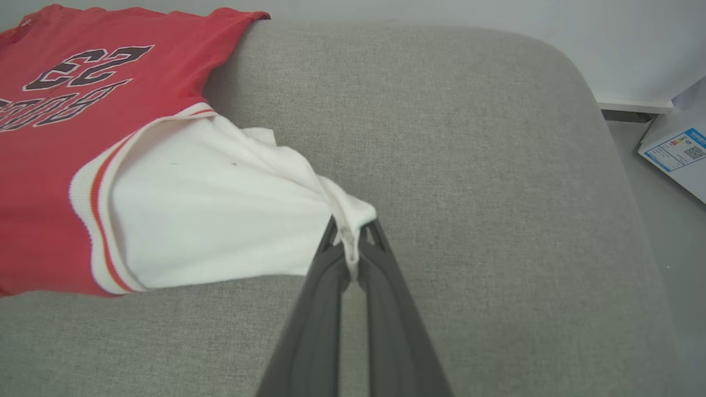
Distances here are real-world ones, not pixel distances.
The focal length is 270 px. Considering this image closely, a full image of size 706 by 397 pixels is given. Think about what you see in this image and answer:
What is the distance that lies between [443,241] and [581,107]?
0.711ft

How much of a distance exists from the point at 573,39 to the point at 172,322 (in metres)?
0.733

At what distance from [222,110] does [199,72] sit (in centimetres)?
3.6

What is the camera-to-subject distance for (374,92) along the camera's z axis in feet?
0.822

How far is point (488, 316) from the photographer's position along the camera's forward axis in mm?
178

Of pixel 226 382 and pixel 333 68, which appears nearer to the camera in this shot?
pixel 226 382

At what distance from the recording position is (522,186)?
216 mm

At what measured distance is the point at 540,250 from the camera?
0.641 feet

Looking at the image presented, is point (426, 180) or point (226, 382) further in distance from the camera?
point (426, 180)

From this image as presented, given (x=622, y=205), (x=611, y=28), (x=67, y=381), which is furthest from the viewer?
(x=611, y=28)

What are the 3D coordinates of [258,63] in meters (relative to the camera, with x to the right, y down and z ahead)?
(-0.093, -0.131, 0.266)

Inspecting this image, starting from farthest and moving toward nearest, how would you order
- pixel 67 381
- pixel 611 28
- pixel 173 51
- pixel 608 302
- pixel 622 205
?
pixel 611 28 → pixel 173 51 → pixel 622 205 → pixel 608 302 → pixel 67 381

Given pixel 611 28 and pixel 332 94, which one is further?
pixel 611 28

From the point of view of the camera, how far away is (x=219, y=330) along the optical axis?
0.170 metres

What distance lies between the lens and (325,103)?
0.243 m

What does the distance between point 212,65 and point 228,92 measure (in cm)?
2.7

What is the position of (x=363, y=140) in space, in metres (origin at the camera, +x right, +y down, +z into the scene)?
(0.010, -0.046, 0.227)

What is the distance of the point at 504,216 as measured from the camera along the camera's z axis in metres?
0.204

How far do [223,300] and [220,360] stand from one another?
0.036 metres

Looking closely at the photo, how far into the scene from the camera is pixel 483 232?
0.199 metres

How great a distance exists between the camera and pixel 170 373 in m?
0.160

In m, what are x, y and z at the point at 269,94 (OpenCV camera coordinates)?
(-0.075, -0.093, 0.247)

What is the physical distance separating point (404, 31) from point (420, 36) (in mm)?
20
